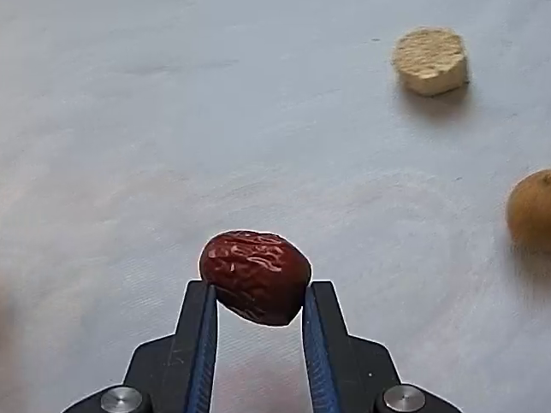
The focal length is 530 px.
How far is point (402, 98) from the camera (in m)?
0.191
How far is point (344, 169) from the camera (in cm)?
18.2
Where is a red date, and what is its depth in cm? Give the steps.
Pixel: (255, 275)
Edge pixels: (236, 314), (271, 233)
Apparent span = √((271 - 236)² + (314 - 233)²) = 88 px
Actual span ≈ 2.1 cm
Depth = focal length × actual span / apparent span = 530 × 2.1 / 88 = 12.6 cm
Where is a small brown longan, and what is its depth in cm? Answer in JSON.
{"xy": [545, 209], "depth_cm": 13.4}
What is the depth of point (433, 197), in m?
0.167
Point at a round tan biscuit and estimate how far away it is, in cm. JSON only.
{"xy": [430, 60], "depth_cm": 17.9}
